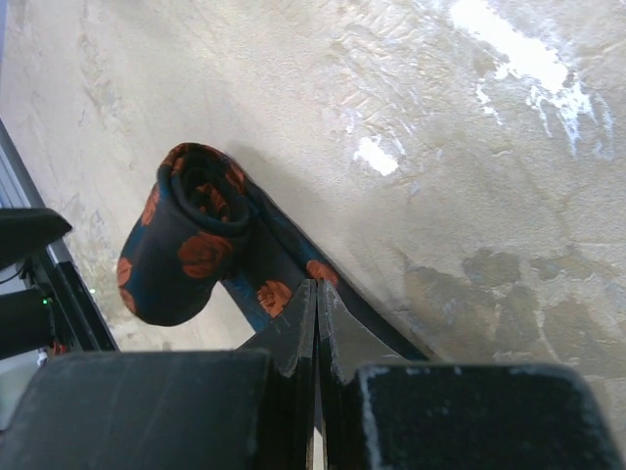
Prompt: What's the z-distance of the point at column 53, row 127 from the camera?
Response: Approx. 0.366 m.

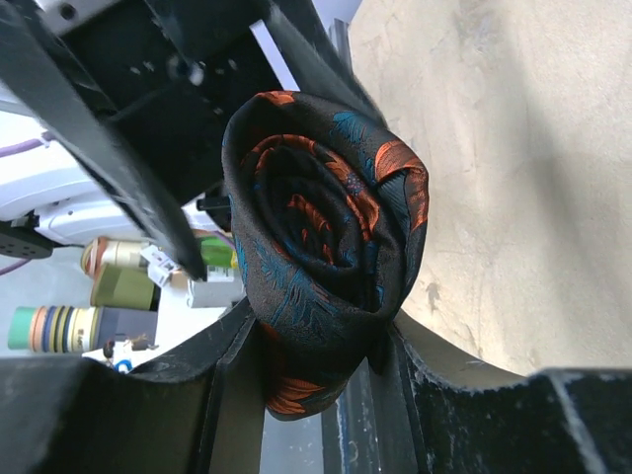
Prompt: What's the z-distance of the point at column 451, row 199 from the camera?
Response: Approx. 0.293 m.

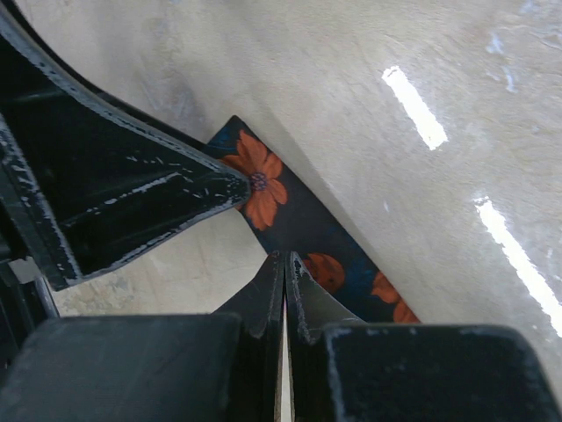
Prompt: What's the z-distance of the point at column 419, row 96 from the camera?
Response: Approx. 0.162 m.

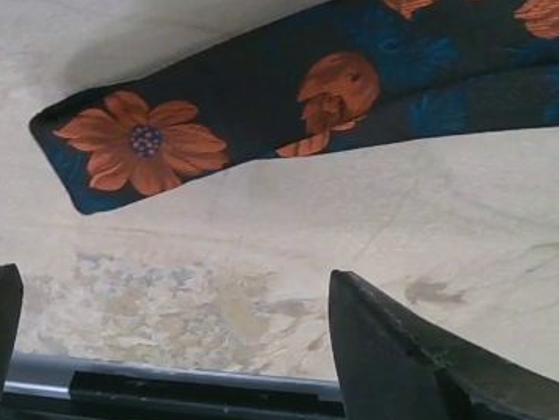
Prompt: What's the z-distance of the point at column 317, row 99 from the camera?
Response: Approx. 0.164 m.

